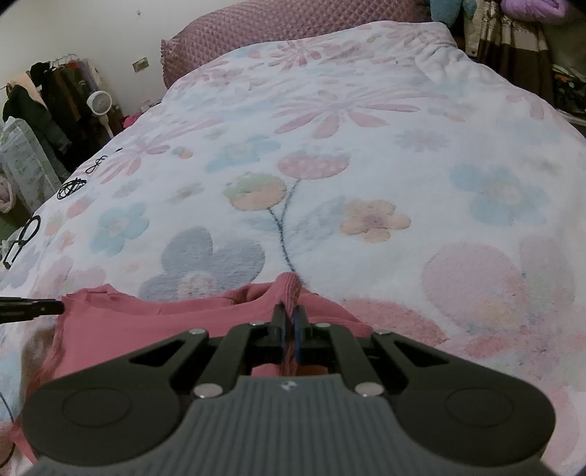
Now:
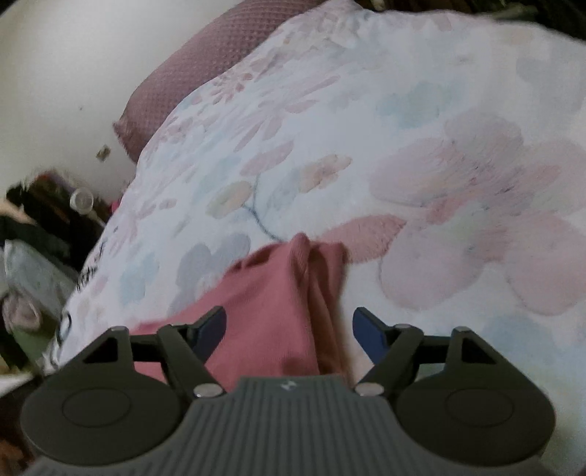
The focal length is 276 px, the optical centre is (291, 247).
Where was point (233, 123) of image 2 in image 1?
[283, 97]
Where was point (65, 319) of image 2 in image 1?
[34, 221]
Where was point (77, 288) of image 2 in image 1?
[57, 194]
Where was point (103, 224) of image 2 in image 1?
[111, 135]
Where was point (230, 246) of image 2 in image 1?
[237, 253]
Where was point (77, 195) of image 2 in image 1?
[97, 95]
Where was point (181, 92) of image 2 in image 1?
[242, 40]
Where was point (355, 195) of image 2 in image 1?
[401, 274]
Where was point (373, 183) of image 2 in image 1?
[425, 270]
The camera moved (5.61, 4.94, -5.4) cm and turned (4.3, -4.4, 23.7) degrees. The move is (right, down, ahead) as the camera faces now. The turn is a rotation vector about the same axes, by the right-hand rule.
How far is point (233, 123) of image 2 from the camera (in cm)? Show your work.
Same point in image 1: (283, 97)
Lens distortion: too large to triangulate
Depth ~ 80.2 cm
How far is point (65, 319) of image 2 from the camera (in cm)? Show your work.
Same point in image 1: (34, 221)
Lens distortion: too large to triangulate
Depth ~ 82.0 cm
